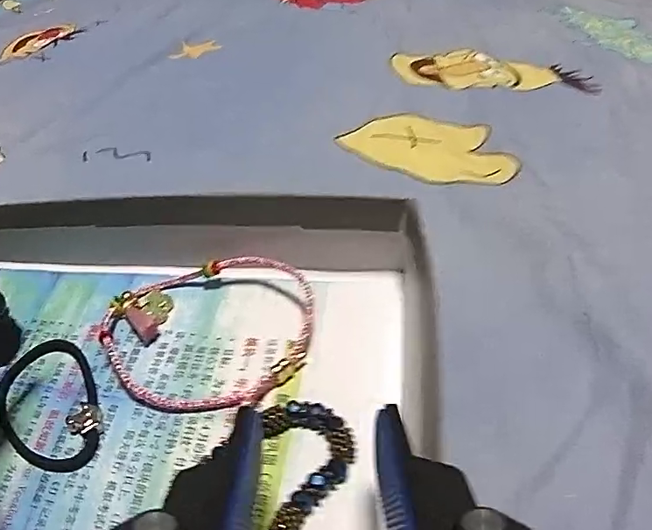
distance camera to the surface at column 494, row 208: 0.243 m
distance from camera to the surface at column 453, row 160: 0.277 m
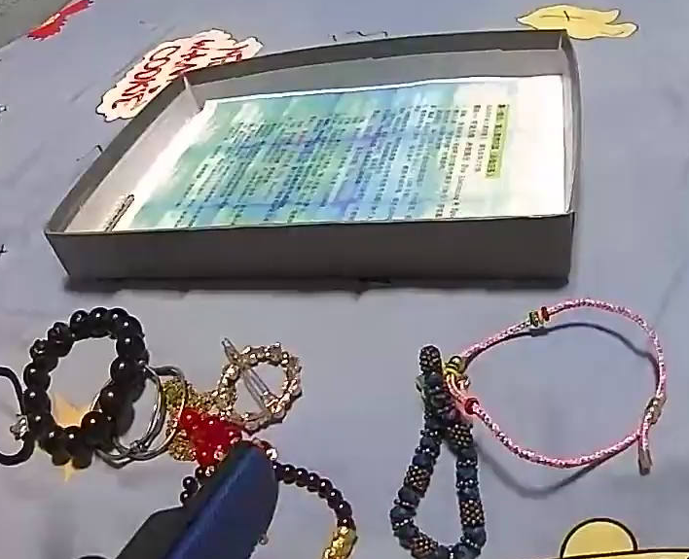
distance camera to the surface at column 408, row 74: 0.394 m
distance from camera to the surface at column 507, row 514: 0.181 m
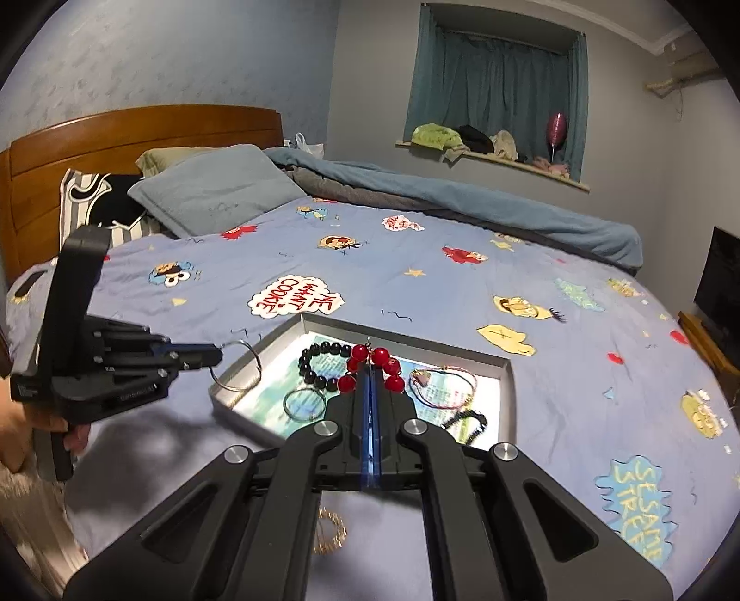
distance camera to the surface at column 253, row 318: 0.426 m
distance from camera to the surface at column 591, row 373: 0.327 m
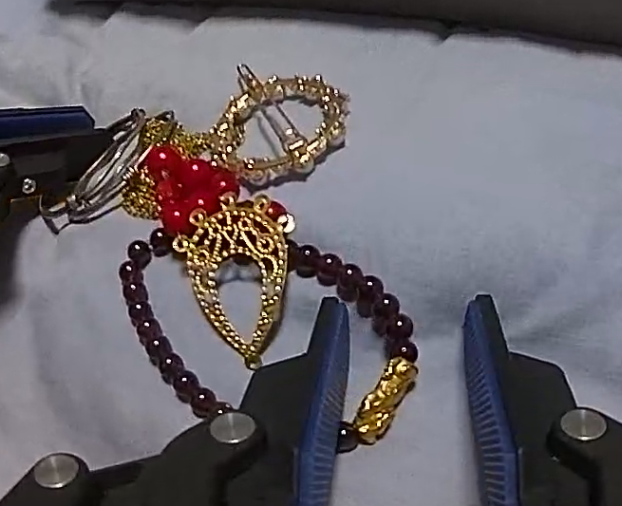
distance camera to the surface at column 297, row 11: 0.193 m
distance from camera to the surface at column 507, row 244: 0.120 m
